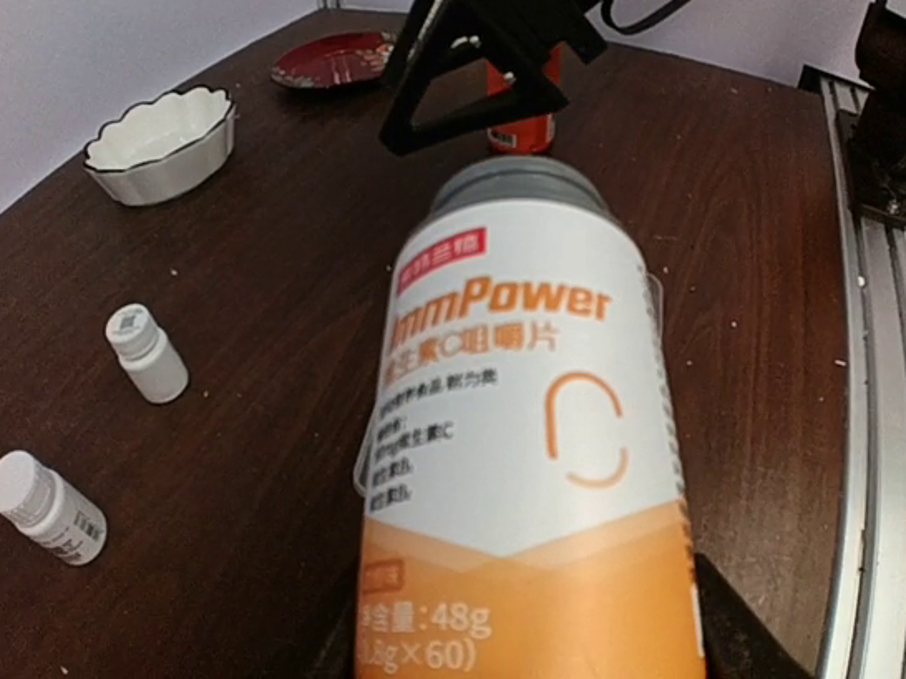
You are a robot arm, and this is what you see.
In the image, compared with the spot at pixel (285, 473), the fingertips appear lower.
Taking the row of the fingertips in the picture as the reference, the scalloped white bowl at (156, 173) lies above it.
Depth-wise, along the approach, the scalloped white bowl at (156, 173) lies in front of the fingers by 11.4 inches.
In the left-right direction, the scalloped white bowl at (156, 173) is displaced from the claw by 11.0 inches left.
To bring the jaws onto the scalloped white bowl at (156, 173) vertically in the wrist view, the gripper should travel 1.1 inches up.
